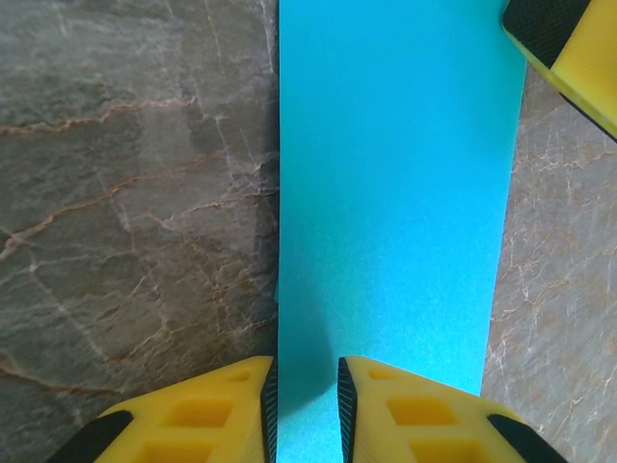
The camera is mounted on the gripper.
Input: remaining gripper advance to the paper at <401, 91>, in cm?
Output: 3.7cm
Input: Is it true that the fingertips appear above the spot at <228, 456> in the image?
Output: yep
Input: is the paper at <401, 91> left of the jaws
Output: nope
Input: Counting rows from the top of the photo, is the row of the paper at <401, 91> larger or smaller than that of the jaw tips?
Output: smaller
